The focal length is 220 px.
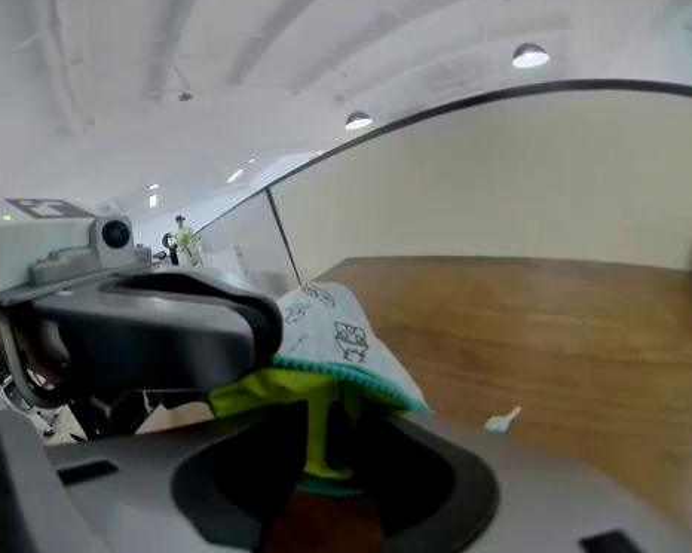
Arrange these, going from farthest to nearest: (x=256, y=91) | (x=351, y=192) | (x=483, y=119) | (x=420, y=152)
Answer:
1. (x=256, y=91)
2. (x=351, y=192)
3. (x=420, y=152)
4. (x=483, y=119)

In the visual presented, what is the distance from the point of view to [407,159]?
0.39 metres

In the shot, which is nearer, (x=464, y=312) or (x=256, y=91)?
(x=464, y=312)

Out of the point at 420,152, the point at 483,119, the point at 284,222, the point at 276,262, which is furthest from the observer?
the point at 276,262

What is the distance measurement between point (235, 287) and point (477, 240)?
409 mm

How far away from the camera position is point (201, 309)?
6.0cm

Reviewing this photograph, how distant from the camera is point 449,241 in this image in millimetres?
411

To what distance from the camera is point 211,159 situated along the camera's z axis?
318.1cm

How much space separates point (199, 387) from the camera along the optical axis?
5.3 cm

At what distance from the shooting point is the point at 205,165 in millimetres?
3193

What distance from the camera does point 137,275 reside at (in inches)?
3.70

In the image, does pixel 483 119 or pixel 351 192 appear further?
pixel 351 192

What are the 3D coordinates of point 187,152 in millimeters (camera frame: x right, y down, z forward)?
(-2413, -1965, 2782)

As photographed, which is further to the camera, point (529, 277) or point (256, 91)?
point (256, 91)

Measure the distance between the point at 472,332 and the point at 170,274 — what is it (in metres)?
0.27

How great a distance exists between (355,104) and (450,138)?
4962 mm

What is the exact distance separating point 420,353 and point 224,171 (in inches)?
179.96

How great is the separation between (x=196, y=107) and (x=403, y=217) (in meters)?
3.65

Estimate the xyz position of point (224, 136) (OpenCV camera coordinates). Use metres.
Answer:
(-1.922, -2.304, 3.032)

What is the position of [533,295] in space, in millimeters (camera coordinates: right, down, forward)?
(237, 20, 236)

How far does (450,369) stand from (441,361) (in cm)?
1.3

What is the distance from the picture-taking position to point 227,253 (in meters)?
0.71

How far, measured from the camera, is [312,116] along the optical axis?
3878mm
